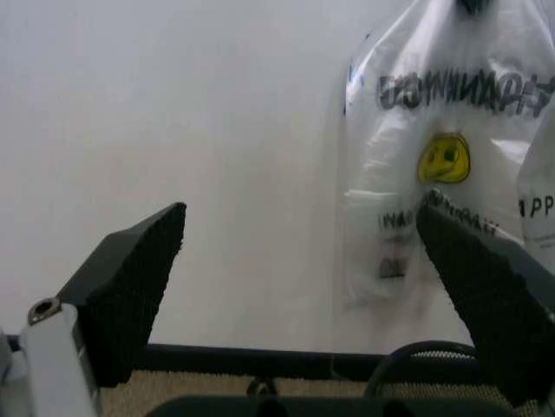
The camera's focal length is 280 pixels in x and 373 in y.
Camera-to-surface at [225, 238] range in centimeters? Depth: 49.3cm.
Based on this photo, what's the distance between the surface at [157, 84] and the surface at [225, 238] in centimeters? Looks like 21.1cm.
Report the depth value at the surface at [456, 27]. [centimeters] Approximately 36.8cm.
What is the Euclidean distance between the surface at [336, 106] and the surface at [535, 217] in centimeters? Looks like 27.5cm.
